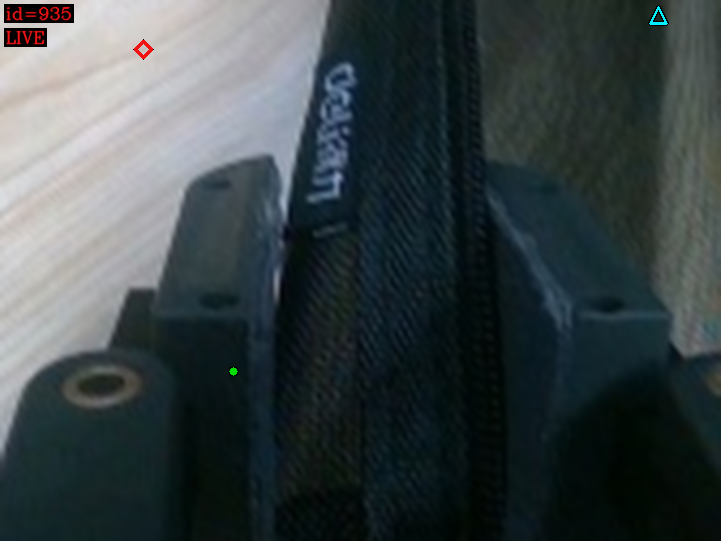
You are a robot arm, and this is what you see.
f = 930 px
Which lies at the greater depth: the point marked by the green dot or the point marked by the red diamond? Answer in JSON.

{"result": "point marked by the red diamond"}

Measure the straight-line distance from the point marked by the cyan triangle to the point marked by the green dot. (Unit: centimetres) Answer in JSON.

{"result_cm": 15.4}

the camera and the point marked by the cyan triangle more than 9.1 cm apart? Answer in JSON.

{"result": true}

